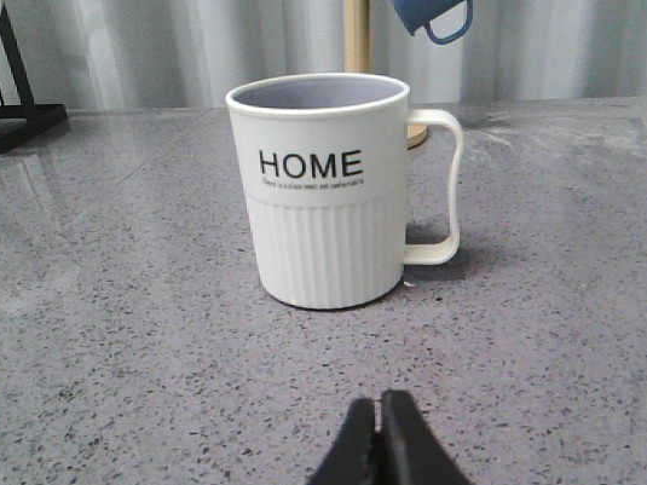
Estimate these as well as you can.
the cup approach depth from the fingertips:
16 cm
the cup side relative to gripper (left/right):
left
